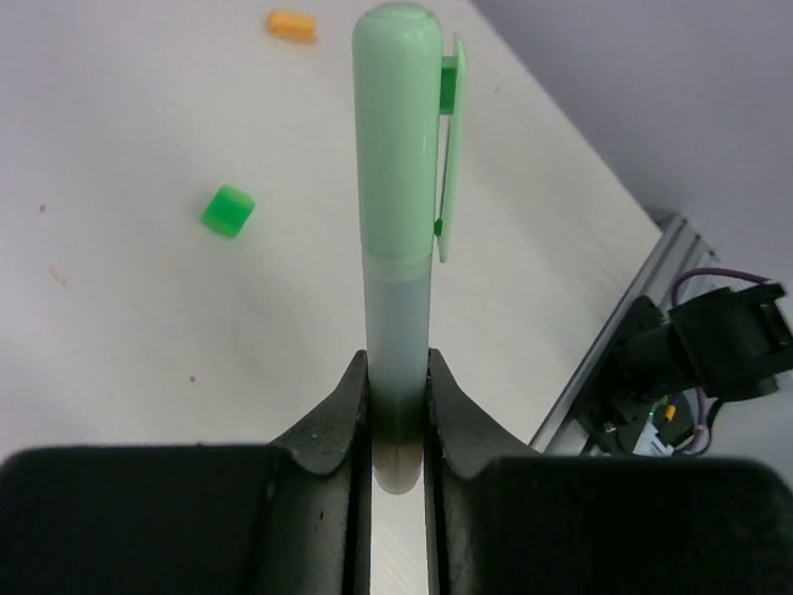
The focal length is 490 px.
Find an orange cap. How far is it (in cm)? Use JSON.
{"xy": [291, 25], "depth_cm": 43.2}
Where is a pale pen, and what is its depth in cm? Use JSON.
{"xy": [399, 223], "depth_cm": 8.7}
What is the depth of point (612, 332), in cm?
50.3
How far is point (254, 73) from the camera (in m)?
0.409
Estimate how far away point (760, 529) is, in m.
0.031
